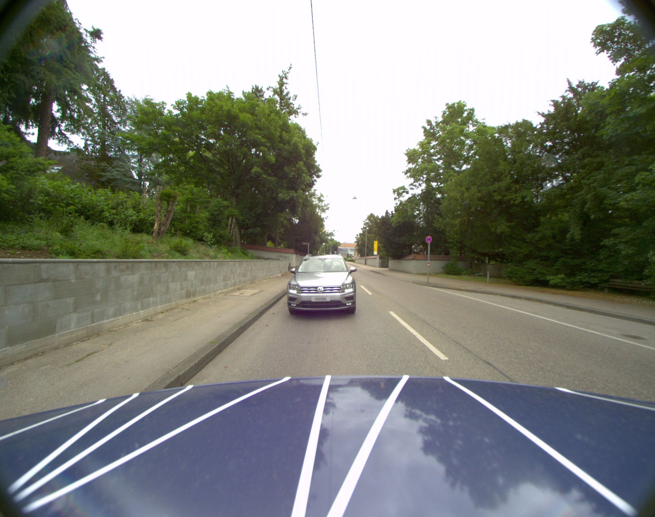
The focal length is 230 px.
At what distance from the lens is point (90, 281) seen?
3754 millimetres

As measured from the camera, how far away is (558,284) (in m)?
11.6

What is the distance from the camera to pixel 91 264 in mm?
4810

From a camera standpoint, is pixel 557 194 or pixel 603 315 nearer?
pixel 603 315

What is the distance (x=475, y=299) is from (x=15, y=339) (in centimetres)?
1243

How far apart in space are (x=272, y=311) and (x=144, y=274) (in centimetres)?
345

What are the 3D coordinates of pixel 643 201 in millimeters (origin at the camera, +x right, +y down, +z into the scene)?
(9919, -1891, 7248)

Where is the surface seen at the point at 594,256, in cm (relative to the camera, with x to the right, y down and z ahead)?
(1447, -24, 1253)

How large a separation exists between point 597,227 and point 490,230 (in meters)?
4.63

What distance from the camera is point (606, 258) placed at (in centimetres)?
1135

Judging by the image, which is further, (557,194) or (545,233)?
(557,194)

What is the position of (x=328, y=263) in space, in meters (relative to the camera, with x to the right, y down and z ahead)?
(0.00, 0.07, 7.24)

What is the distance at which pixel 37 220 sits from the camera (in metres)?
5.77

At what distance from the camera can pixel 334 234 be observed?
39654 millimetres

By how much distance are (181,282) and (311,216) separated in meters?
22.2

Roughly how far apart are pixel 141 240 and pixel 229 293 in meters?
3.72

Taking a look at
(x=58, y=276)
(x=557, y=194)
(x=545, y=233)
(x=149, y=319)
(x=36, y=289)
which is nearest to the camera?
(x=36, y=289)

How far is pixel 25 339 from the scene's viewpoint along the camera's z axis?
2.96 metres

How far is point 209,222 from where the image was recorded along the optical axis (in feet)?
42.6

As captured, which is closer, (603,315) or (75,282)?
(75,282)

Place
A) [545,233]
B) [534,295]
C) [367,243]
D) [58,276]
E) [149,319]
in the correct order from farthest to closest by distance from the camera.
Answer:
[367,243] > [545,233] > [534,295] > [149,319] > [58,276]

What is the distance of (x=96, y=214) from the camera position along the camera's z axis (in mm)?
7397

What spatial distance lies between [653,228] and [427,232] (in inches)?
689
